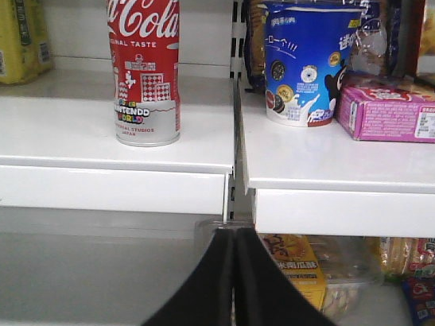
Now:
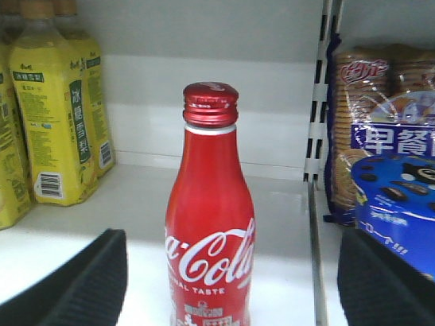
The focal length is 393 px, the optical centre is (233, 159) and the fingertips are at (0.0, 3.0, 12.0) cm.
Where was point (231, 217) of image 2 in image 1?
out of view
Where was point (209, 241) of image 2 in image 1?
out of view
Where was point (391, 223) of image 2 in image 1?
[285, 24]
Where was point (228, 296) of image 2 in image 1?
[159, 53]
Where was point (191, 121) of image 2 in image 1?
out of view
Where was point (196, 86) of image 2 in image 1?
out of view
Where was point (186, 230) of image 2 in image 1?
out of view
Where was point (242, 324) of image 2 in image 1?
[173, 90]
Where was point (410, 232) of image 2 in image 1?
[298, 28]
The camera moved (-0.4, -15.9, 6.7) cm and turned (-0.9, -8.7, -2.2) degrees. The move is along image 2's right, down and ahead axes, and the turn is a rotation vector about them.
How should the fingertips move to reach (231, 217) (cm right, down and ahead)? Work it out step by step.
In image 1: out of view, so can't triangulate
Depth by eye ≈ 20.4 cm
Right of the camera = (x - centre x) * depth / focal length = (231 - 233) * 20.4 / 393 = -0.1 cm
Down from the camera = (y - centre y) * depth / focal length = (217 - 159) * 20.4 / 393 = 3.0 cm
From the fingertips = (right, down, depth) - fingertips = (-0.1, 3.0, 20.4) - (0.0, 3.0, 12.0) = (-0.1, 0.0, 8.4) cm
Between the fingers? no
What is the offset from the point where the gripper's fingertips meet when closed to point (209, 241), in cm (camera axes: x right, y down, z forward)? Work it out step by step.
In image 1: out of view, so can't triangulate
Depth by eye ≈ 20.3 cm
Right of the camera = (x - centre x) * depth / focal length = (209 - 233) * 20.3 / 393 = -1.2 cm
Down from the camera = (y - centre y) * depth / focal length = (241 - 159) * 20.3 / 393 = 4.2 cm
From the fingertips = (right, down, depth) - fingertips = (-1.2, 4.2, 20.3) - (0.0, 3.0, 12.0) = (-1.2, 1.2, 8.3) cm
Between the fingers? no
